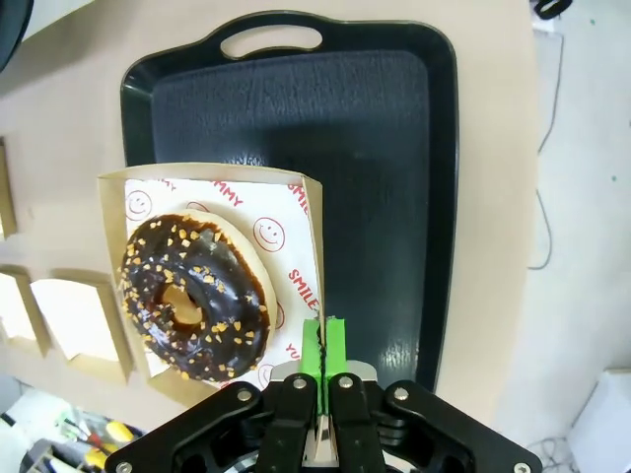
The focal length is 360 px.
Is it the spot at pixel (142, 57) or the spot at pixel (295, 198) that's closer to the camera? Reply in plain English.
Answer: The spot at pixel (295, 198), it seems.
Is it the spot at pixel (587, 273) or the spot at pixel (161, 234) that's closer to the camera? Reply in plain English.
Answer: The spot at pixel (161, 234), it seems.
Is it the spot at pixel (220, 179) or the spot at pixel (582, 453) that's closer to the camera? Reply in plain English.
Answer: The spot at pixel (220, 179), it seems.
